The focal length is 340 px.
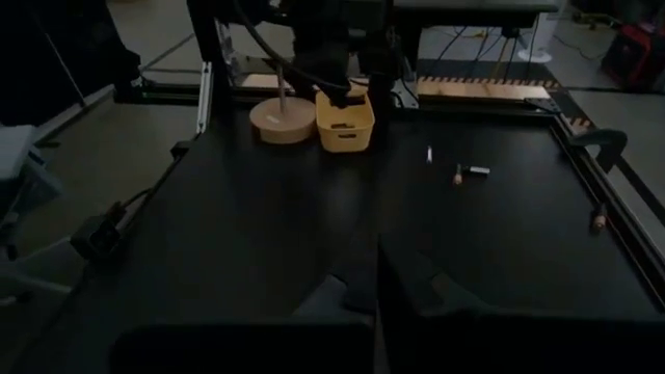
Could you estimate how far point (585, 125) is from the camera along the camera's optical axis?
7.366ft

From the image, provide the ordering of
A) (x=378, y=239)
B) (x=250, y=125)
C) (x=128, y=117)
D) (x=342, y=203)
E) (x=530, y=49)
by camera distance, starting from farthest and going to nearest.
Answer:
(x=530, y=49) → (x=128, y=117) → (x=250, y=125) → (x=342, y=203) → (x=378, y=239)

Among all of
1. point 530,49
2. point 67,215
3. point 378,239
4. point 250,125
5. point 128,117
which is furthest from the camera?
point 530,49

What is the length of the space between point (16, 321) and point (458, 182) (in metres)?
1.596

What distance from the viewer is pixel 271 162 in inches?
24.30

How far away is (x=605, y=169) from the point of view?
640 mm

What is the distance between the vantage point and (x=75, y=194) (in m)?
1.809

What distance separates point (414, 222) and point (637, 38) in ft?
10.755

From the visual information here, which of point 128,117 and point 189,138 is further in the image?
point 128,117

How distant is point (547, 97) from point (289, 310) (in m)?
0.749

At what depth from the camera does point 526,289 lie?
0.417 meters

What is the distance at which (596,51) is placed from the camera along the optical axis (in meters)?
3.208

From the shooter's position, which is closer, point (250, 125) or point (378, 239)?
point (378, 239)

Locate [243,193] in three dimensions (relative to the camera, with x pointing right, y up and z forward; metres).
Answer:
(-0.151, -0.008, 0.555)

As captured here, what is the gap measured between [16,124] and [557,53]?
4.434 metres

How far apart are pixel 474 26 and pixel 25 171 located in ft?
4.564

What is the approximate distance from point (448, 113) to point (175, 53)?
319.5cm

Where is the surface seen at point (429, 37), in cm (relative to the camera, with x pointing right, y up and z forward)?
(94.0, 150.9, 335.2)

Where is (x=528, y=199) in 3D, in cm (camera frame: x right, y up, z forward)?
(30.8, -1.7, 53.6)

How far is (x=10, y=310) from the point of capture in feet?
4.116

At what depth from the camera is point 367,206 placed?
0.529 m

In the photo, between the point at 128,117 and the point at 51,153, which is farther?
the point at 128,117

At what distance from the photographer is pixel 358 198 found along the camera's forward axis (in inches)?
21.31
